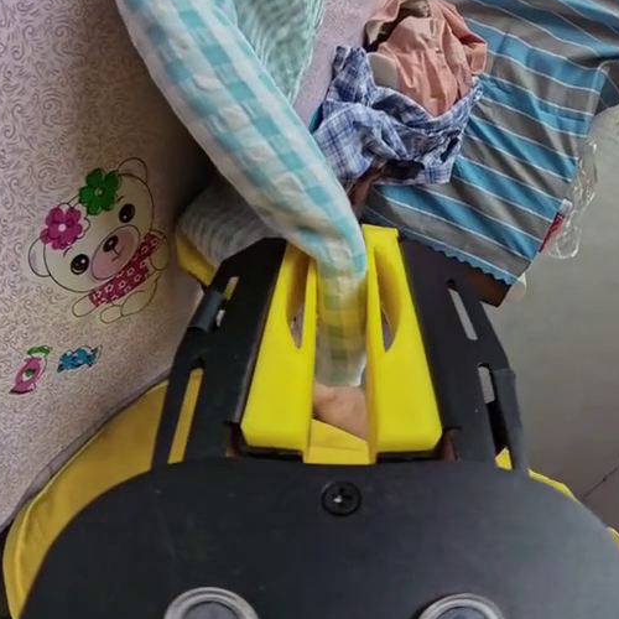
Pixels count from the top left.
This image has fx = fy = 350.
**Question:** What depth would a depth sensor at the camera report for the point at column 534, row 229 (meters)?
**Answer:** 1.053 m

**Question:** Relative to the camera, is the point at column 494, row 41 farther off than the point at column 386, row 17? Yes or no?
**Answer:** Yes

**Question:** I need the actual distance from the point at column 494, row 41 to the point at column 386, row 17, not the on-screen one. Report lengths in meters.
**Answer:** 0.562 m

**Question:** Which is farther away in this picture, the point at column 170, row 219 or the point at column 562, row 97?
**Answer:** The point at column 562, row 97

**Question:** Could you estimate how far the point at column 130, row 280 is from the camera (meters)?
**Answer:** 0.291 m

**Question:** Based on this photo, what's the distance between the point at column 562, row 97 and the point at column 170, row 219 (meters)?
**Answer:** 1.210 m

